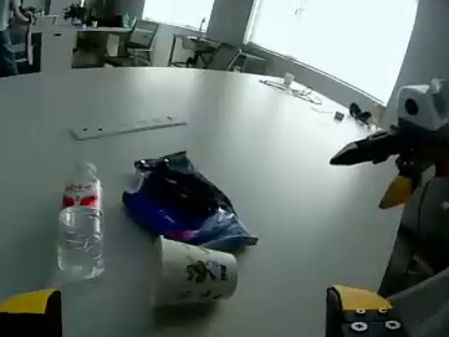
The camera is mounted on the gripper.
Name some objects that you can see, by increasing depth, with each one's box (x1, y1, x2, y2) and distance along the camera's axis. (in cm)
white paper cup: [150, 238, 238, 306]; 23.5 cm
clear plastic water bottle: [57, 163, 104, 280]; 25.1 cm
blue plastic bag: [123, 152, 259, 250]; 34.7 cm
white power strip: [71, 116, 187, 141]; 52.3 cm
gray chair: [206, 44, 241, 71]; 168.7 cm
gray chair: [9, 25, 34, 66]; 219.2 cm
gray chair: [234, 50, 269, 75]; 244.3 cm
white desk: [32, 25, 131, 73]; 247.1 cm
green potted plant: [65, 2, 88, 24]; 281.1 cm
gray chair: [106, 21, 159, 66]; 284.9 cm

